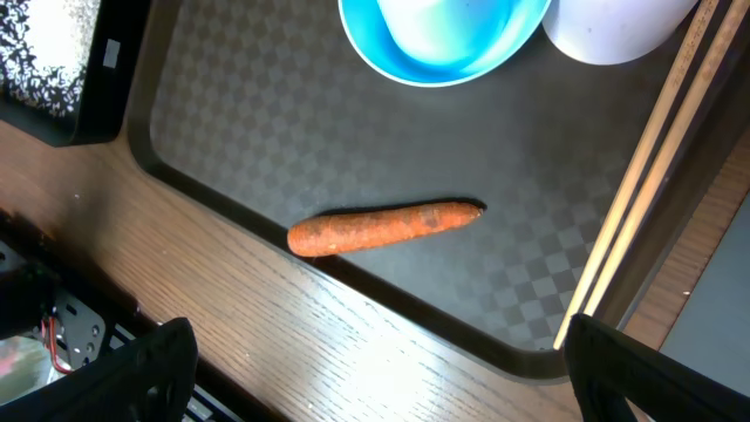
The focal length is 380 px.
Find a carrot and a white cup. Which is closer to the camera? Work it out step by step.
Carrot: pixel (326, 235), depth ≈ 25.9 cm
White cup: pixel (443, 29), depth ≈ 19.8 cm
Depths: 19.8 < 25.9
Answer: white cup
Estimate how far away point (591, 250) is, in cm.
23.1
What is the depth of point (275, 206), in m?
0.303
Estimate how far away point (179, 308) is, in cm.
34.8
